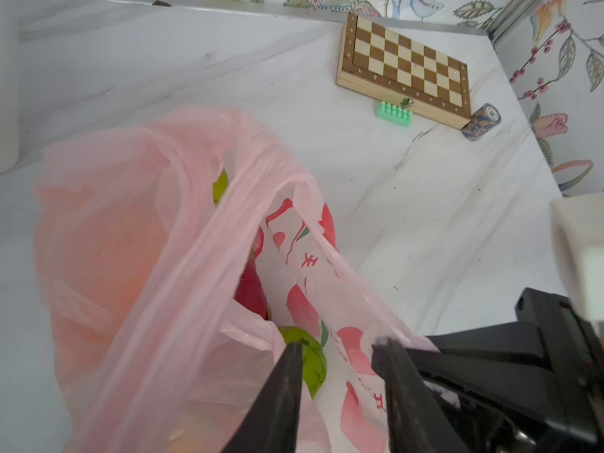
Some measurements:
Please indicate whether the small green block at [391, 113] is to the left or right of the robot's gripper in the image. right
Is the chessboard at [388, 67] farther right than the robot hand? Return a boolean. true
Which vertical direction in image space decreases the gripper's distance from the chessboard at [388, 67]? up
